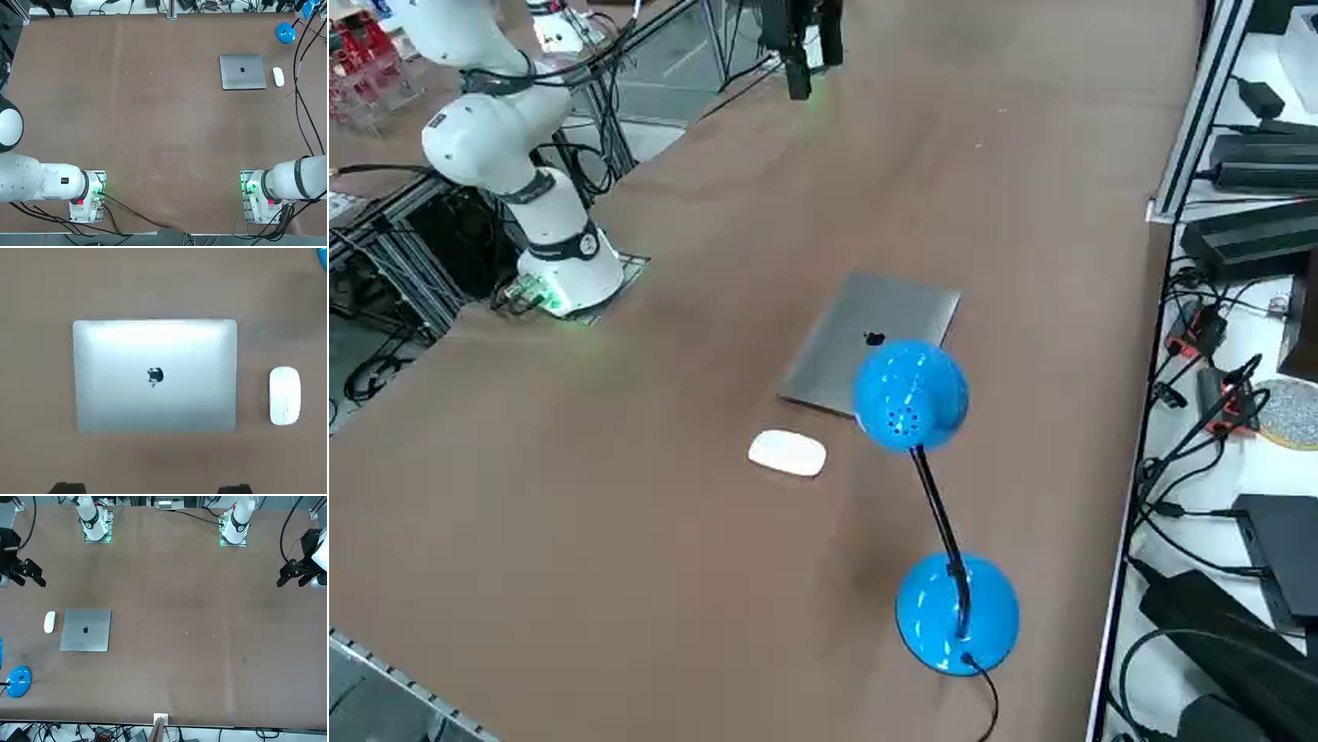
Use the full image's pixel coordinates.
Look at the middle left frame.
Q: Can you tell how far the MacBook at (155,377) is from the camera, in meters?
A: about 0.579 m
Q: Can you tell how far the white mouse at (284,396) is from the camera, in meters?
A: about 0.579 m
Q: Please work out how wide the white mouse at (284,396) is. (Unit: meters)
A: about 0.060 m
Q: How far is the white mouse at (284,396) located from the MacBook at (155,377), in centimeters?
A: about 24.7 cm
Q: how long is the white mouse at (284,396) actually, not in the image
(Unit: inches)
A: about 4.4 in
